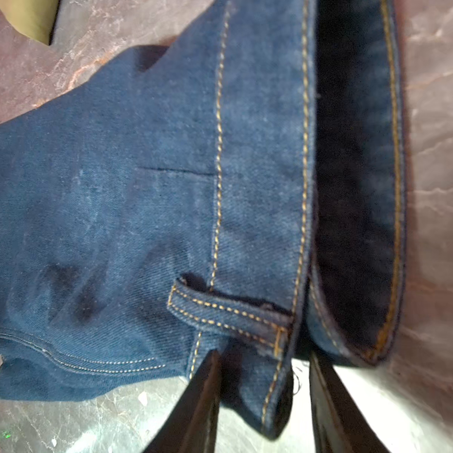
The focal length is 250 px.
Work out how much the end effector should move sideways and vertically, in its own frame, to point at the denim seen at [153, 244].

0.056 m to the left, 0.020 m up

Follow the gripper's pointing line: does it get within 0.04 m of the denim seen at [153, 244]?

no

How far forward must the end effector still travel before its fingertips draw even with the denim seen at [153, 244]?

0.048 m

